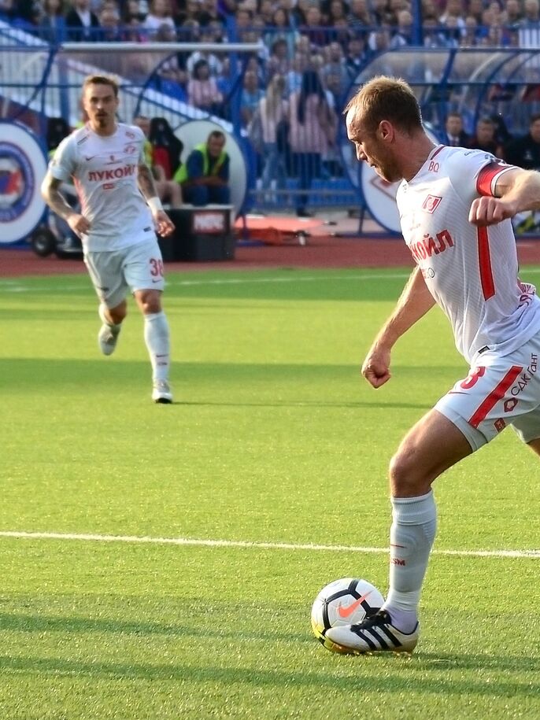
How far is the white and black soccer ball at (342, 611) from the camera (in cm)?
1053.9
